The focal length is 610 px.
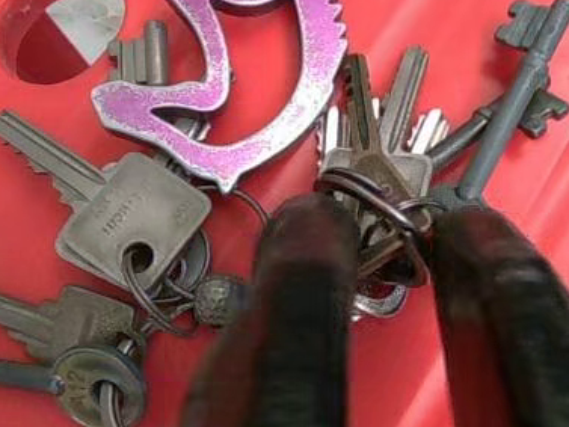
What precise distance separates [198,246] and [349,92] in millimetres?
50

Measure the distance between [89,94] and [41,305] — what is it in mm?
46

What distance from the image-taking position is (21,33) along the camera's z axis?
14.3cm

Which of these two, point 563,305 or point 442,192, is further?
point 442,192

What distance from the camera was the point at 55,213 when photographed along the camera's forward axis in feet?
0.427

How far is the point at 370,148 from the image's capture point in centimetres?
12.6

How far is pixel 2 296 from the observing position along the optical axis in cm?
12.3

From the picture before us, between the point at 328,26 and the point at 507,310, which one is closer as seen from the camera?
the point at 507,310

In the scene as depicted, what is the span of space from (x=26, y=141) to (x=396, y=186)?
0.245 ft

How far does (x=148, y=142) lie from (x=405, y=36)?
6.0cm

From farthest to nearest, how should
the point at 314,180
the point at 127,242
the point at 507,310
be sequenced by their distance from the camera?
1. the point at 314,180
2. the point at 127,242
3. the point at 507,310

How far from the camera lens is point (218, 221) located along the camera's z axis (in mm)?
127

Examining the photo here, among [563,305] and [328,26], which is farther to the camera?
[328,26]

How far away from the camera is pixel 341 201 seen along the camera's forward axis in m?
0.120

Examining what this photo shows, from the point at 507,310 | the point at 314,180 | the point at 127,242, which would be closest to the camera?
the point at 507,310

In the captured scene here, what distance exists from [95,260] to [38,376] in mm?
23

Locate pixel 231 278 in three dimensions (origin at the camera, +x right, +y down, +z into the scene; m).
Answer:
(-0.010, 0.012, 0.119)

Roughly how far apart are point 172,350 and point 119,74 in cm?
5.9

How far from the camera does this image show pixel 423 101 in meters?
0.130

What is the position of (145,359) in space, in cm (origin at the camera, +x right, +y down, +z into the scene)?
(-2.6, 2.8, 11.9)

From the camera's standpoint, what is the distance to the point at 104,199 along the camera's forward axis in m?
0.120

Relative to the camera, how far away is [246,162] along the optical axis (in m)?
0.124

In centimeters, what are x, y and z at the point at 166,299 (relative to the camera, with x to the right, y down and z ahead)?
(-2.2, 1.6, 11.8)
